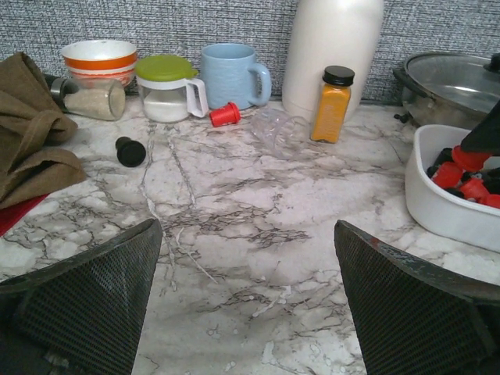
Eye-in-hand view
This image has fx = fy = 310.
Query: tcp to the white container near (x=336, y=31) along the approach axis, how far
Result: around 35.3 cm
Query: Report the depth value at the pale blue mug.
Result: around 47.2 cm
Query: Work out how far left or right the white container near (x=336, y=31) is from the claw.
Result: right 12.6 cm
